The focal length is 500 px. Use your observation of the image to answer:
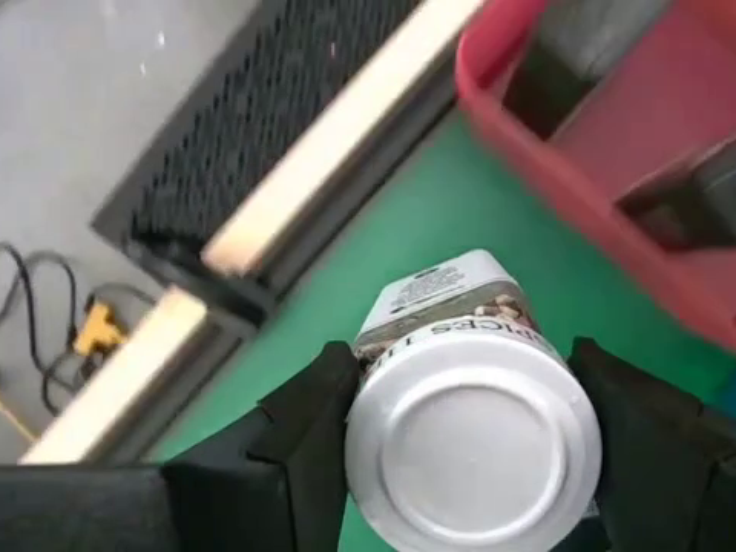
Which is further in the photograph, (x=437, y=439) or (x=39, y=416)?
(x=39, y=416)

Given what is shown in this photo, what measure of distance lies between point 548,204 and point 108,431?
0.247m

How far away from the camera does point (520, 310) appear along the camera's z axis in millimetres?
113

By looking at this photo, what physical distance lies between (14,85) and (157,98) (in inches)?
12.11

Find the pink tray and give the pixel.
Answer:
[655, 292]

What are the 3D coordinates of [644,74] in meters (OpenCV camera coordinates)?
(0.135, -0.098, 0.230)

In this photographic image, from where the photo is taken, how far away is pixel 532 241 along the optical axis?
242 millimetres

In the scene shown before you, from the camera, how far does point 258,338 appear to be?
26.3cm

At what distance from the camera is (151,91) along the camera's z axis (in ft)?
3.514

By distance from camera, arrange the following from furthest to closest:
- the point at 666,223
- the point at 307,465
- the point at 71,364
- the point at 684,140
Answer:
1. the point at 71,364
2. the point at 684,140
3. the point at 666,223
4. the point at 307,465

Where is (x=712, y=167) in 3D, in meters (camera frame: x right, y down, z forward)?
(0.113, -0.036, 0.152)

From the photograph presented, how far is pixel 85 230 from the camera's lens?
3.575ft

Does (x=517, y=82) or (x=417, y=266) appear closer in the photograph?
(x=517, y=82)

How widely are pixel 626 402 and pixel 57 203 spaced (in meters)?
1.243

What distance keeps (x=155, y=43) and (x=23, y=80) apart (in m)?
0.292

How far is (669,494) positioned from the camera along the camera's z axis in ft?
0.213

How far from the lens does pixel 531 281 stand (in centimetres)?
24.3

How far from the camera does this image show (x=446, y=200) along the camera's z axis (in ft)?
0.808
